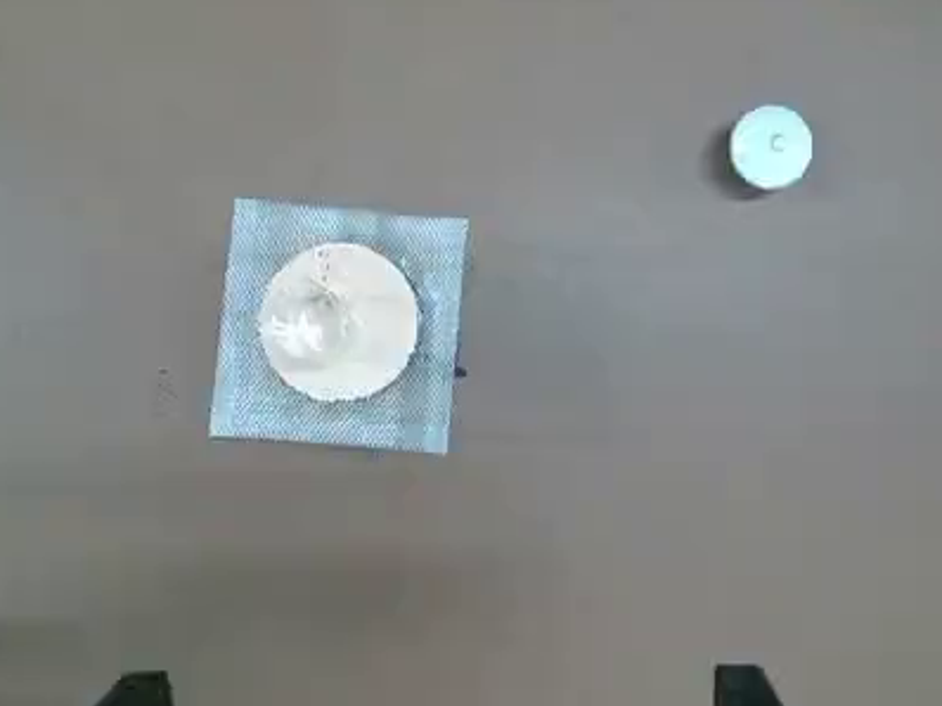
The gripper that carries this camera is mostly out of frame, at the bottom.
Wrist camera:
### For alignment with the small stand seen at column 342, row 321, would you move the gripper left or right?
Hmm, left.

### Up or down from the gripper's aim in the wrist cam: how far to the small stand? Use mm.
Jog 33 mm up.

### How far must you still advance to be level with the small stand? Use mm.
330 mm along the approach axis.

